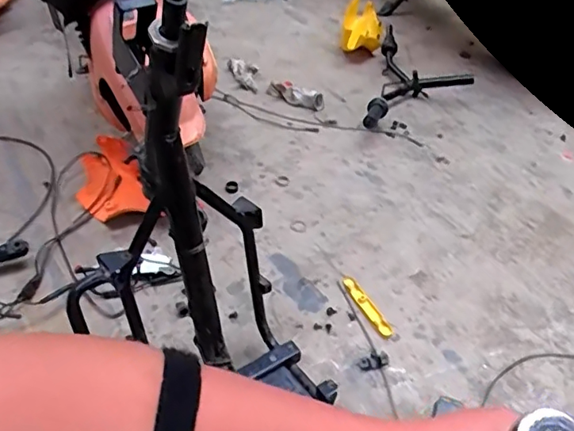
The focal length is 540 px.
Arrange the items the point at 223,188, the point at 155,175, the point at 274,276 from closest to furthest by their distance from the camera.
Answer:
the point at 155,175 → the point at 274,276 → the point at 223,188

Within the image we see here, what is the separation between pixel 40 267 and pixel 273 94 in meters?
0.81

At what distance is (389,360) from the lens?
0.93 meters

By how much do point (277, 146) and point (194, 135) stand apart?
0.41 m

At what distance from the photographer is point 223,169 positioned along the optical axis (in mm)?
1314

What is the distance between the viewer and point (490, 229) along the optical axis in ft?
3.94

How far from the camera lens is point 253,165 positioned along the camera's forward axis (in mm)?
1325

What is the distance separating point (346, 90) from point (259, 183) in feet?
1.64

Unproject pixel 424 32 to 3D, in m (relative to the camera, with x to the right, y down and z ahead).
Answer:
(0.498, -0.661, 1.959)

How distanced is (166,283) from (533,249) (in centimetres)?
77.3

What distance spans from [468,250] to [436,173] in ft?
0.87

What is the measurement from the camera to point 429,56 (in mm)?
1819

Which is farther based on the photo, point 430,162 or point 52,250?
point 430,162

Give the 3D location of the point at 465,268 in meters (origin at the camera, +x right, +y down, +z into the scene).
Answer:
(0.367, 0.110, 1.112)

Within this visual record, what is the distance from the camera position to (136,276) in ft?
3.35

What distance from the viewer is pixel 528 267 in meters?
1.13

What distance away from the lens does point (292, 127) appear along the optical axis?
1.48m

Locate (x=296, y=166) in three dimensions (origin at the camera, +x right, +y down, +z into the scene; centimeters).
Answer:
(2.4, -12.0, 133.7)

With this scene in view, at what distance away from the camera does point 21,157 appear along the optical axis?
127.9 cm

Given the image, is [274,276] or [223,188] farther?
[223,188]

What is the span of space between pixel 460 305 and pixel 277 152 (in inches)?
23.42

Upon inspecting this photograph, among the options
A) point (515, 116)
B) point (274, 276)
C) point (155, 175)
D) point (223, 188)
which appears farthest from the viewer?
point (515, 116)

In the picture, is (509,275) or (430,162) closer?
(509,275)
